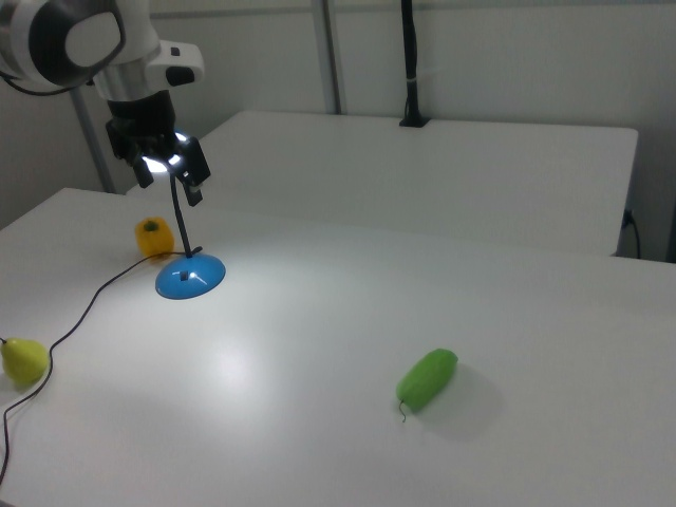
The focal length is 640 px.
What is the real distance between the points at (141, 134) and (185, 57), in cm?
11.0
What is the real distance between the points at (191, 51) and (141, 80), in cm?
7.7
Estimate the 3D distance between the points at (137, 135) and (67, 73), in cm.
15.6
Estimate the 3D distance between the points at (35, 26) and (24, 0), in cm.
3.5
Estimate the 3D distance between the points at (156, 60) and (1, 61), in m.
0.164
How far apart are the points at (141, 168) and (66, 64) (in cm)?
27.2
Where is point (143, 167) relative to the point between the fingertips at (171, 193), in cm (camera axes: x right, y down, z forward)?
-4.0, -3.7, -0.1
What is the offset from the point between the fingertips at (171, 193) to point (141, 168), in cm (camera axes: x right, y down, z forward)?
-4.2, -3.5, -0.4
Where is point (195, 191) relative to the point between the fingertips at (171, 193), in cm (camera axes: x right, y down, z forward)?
4.4, 0.1, -4.2
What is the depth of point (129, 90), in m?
0.745
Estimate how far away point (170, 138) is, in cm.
81.7
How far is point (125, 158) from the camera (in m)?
0.895
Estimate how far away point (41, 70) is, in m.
0.631
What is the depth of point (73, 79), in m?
0.654
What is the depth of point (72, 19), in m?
0.624
